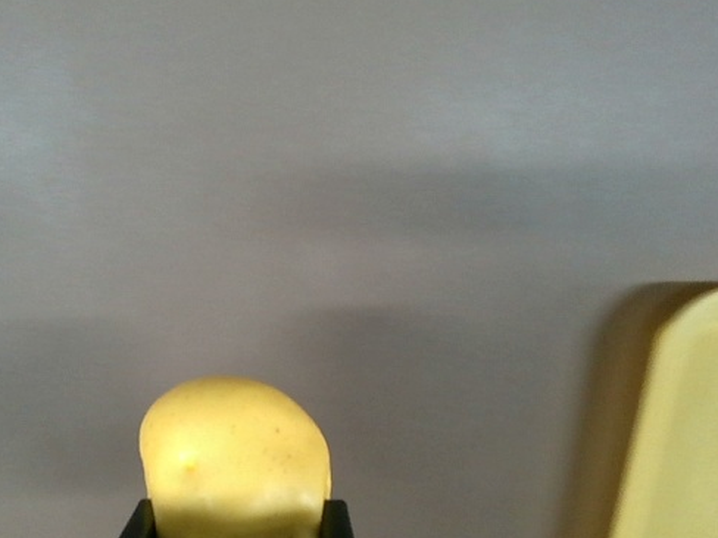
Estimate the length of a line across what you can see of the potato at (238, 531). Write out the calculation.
Physical span ≈ 4.0 cm
Edges: (157, 530), (322, 534)
Apparent span = √((322 - 157)² + (534 - 530)²) = 165 px
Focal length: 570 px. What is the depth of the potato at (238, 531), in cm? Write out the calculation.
Depth = focal length × physical span / apparent span = 570 × 4.0 / 165 = 13.8 cm
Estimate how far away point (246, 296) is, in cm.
27.3
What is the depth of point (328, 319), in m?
0.279
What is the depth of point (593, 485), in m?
0.315
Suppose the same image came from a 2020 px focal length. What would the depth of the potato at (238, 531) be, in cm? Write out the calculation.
Depth = focal length × physical span / apparent span = 2020 × 4.0 / 165 = 49.0 cm
